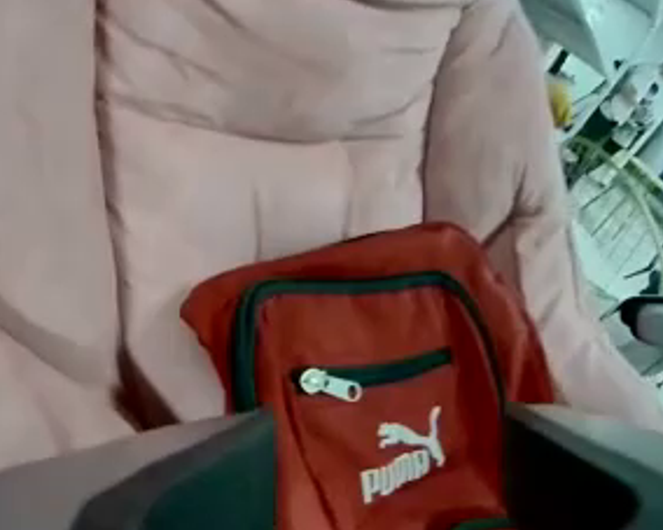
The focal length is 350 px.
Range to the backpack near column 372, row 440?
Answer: 22.8 centimetres
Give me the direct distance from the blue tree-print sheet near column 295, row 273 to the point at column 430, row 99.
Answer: not visible
